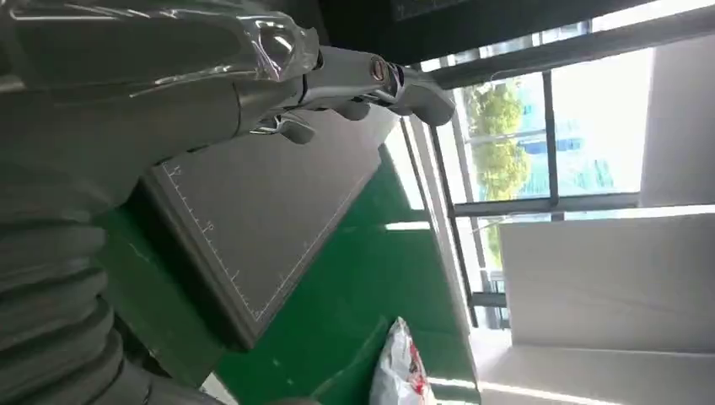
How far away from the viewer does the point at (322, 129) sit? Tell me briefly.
44.8cm, roughly.
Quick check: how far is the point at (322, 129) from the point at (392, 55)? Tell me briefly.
Looks like 12.4cm.
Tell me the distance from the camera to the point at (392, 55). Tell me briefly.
The point at (392, 55) sits about 44.0cm away.
